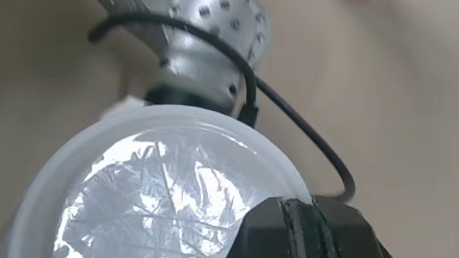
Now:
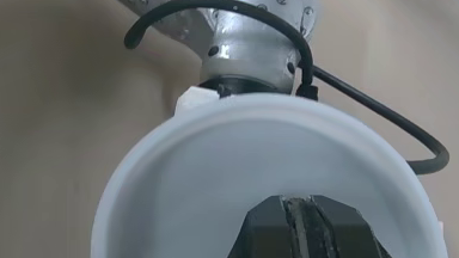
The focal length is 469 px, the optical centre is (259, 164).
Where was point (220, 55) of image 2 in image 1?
[168, 67]
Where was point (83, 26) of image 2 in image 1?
[57, 6]
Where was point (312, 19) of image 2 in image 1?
[262, 46]
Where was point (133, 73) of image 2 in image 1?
[97, 60]
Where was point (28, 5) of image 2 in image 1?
out of view
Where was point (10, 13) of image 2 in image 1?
out of view
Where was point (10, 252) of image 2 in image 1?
out of view
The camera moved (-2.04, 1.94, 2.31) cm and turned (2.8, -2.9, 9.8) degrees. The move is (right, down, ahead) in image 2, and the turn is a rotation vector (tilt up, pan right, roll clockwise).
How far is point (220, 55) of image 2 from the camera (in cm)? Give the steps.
In image 1: (168, 67)
Lens distortion: small
Without the rotation = (168, 67) rotated by (-2.8, 2.9, -9.8) degrees = (180, 106)
Shift in y = 106 - 55 = 51 px
Pixels from centre = 106 - 164 = -58 px
Depth = (focal length × move down - pixels from centre × move ahead) / shift = (469 × 1.94 - (-58) × 2.31) / 51 = (909.86 - (-133.98)) / 51 = 1043.84 / 51 = 20.5 cm
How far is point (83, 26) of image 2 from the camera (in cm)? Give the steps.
In image 1: (57, 6)
Lens distortion: small
Without the rotation = (57, 6) rotated by (-2.8, 2.9, -9.8) degrees = (66, 67)
Shift in y = 67 - 26 = 41 px
Pixels from centre = 67 - 164 = -97 px
Depth = (focal length × move down - pixels from centre × move ahead) / shift = (469 × 1.94 - (-97) × 2.31) / 41 = (909.86 - (-224.07)) / 41 = 1133.93 / 41 = 27.7 cm
